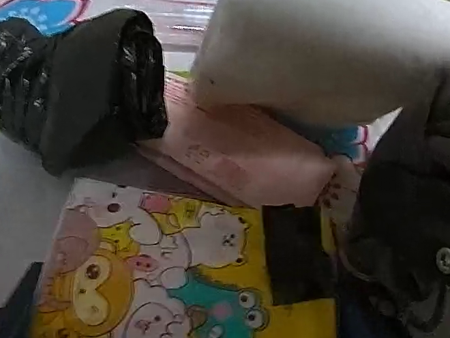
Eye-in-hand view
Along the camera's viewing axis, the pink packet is 14.4 centimeters out.
